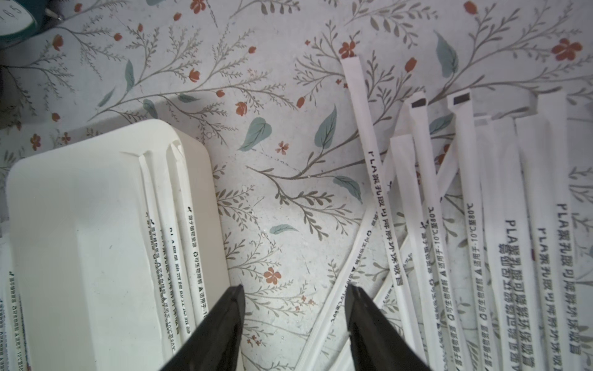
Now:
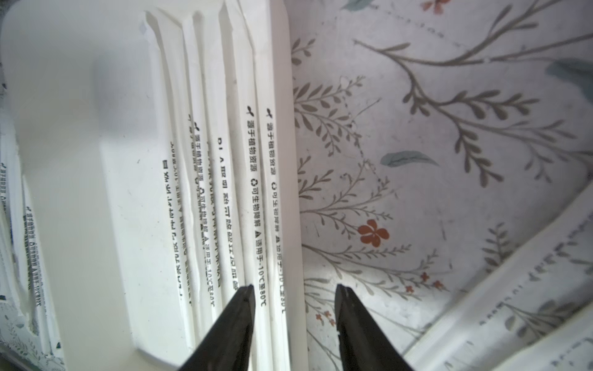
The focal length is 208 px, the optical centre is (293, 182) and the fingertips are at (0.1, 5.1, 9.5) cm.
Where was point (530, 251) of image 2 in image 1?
[344, 273]
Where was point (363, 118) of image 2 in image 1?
[257, 208]
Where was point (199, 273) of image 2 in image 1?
[160, 326]
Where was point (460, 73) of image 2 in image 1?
[299, 183]
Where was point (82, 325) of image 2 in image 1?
out of view
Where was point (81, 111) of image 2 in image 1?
[62, 214]
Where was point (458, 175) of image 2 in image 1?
[308, 235]
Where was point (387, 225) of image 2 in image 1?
[279, 269]
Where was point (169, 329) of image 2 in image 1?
out of view
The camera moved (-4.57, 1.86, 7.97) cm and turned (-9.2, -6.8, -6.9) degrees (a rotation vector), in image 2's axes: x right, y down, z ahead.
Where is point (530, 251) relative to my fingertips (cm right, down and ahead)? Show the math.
Same point in image 1: (344, 273)
Lens distortion: small
Corrected for the turn = (344, 273) rotated by (9.2, 6.8, 6.9) degrees = (358, 244)
Shift in x = 358 - 530 = -172 px
Pixels from centre = 358 - 293 = 65 px
Depth = (focal length * move right - pixels from centre * move ahead) / shift = (208 * (-4.57) - 65 * 7.97) / (-172) = (-950.56 - 518.05) / (-172) = -1468.61 / (-172) = 8.5 cm
Right of the camera: about 9.7 cm
Down from the camera: about 2.6 cm
Offset = (right, down, depth) - fingertips = (9.7, 2.6, 8.5) - (0.1, 5.1, 9.5) = (9.6, -2.5, -1.0) cm
Is that point where the fingertips would close? no
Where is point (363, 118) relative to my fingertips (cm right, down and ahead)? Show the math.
Same point in image 1: (257, 208)
Lens distortion: small
Corrected for the turn = (257, 208) rotated by (9.2, 6.8, 6.9) degrees = (281, 171)
Shift in x = 281 - 363 = -82 px
Pixels from centre = 281 - 293 = -12 px
Depth = (focal length * move right - pixels from centre * move ahead) / shift = (208 * (-4.57) - (-12) * 7.97) / (-82) = (-950.56 - (-95.64)) / (-82) = -854.92 / (-82) = 10.4 cm
Right of the camera: about 3.5 cm
Down from the camera: about -3.0 cm
Offset = (right, down, depth) - fingertips = (3.5, -3.0, 10.4) - (0.1, 5.1, 9.5) = (3.4, -8.1, 0.9) cm
Is that point where the fingertips would close? no
